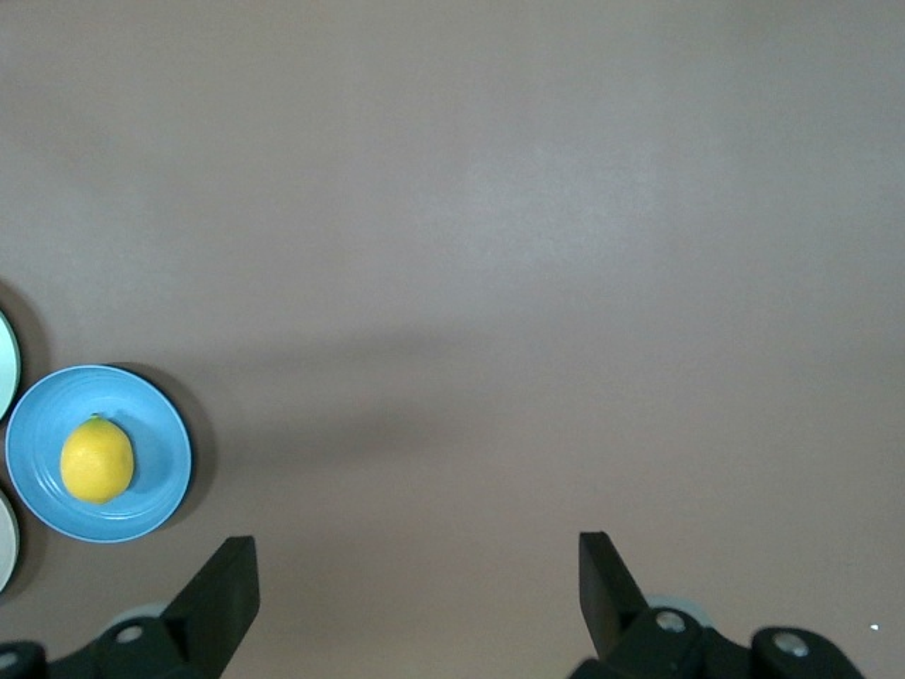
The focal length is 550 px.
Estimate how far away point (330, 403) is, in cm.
60.0
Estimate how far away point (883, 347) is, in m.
0.590
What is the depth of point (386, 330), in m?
0.590
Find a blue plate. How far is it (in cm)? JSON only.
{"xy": [71, 395], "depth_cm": 58.9}
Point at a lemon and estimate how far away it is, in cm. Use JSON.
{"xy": [95, 460], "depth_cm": 54.5}
